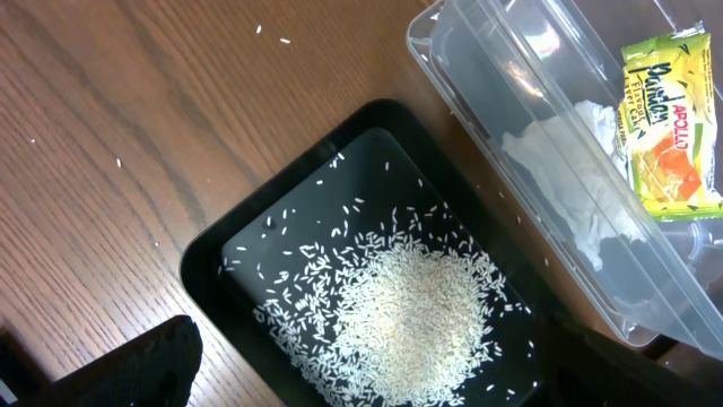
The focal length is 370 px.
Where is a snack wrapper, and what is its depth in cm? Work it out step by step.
Pixel: (667, 111)
Edges: (659, 37), (673, 218)
Span in pixels = sqrt((673 - 659)^2 + (218 - 37)^2) = 182 px
Actual span: about 13.0 cm
Depth = focal length * actual span / span in pixels = 370 * 13.0 / 182 = 26.4 cm
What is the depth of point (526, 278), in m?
0.29
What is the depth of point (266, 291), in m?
0.27
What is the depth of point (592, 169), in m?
0.21
